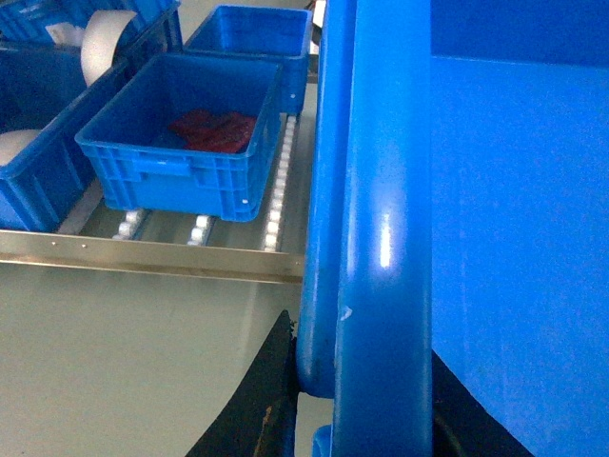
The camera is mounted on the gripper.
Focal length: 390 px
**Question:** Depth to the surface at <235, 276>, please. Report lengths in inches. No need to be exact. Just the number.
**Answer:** 31

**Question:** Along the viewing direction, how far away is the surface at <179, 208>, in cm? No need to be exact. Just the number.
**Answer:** 77

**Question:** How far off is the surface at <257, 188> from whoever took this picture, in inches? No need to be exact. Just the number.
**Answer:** 31

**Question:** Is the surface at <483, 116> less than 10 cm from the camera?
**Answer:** No.

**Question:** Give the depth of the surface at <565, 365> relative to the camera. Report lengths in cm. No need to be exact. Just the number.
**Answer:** 21

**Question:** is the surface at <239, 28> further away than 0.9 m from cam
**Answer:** Yes.

